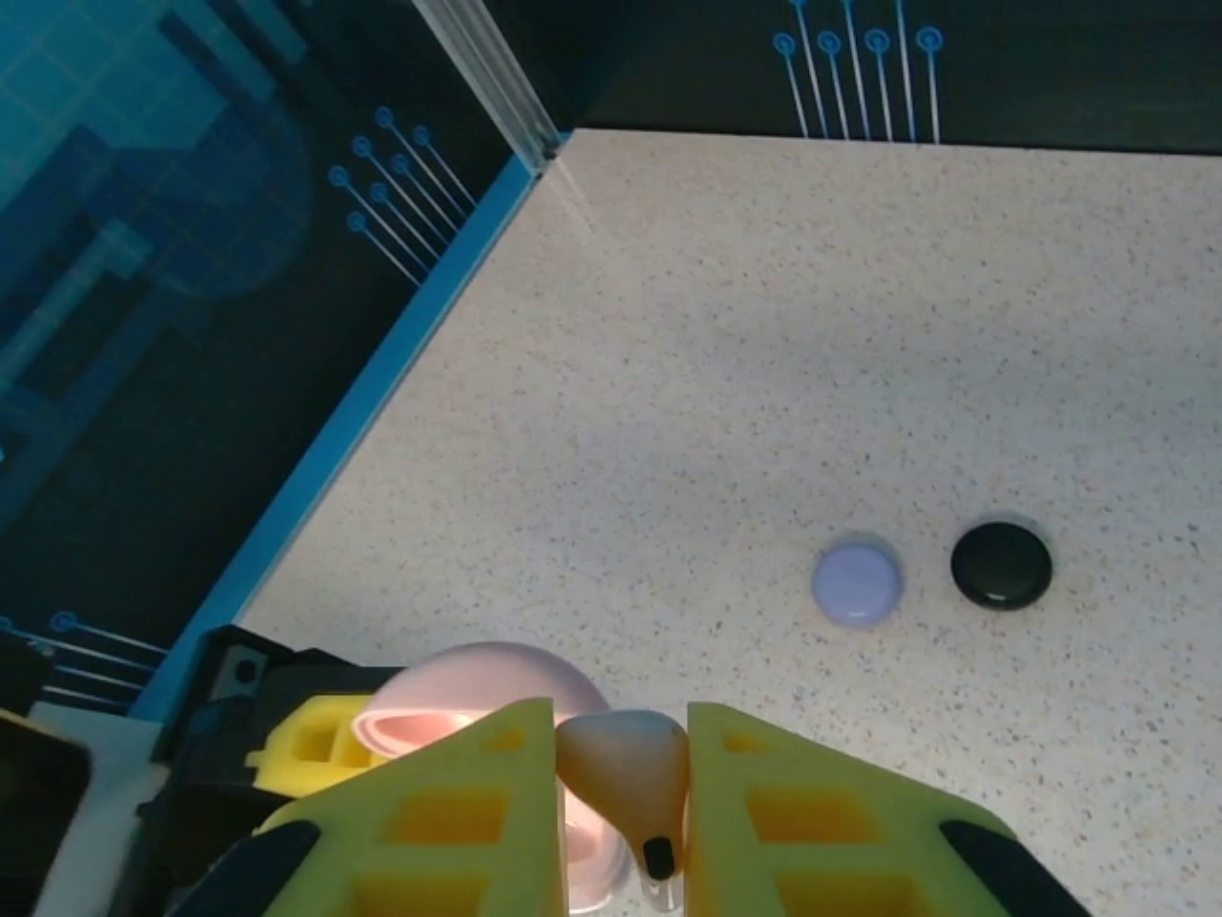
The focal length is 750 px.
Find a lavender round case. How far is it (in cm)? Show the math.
Pixel: (858, 583)
Opposite edges: (812, 583), (902, 583)
Size in the image = 902 - 812 = 90 px
Real size ≈ 4.9 cm
Depth = focal length · real size / size in the image = 750 · 4.9 / 90 = 40.8 cm
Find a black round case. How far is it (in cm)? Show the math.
Pixel: (1001, 564)
Opposite edges: (1002, 522), (1002, 610)
Size in the image = 610 - 522 = 88 px
Real size ≈ 4.7 cm
Depth = focal length · real size / size in the image = 750 · 4.7 / 88 = 40.1 cm
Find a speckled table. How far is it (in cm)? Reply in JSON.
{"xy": [804, 306], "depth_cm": 55.1}
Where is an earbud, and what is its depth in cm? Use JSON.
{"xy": [640, 761], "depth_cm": 8.4}
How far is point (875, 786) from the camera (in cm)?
6.9
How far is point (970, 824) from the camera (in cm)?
6.2
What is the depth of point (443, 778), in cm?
7.1
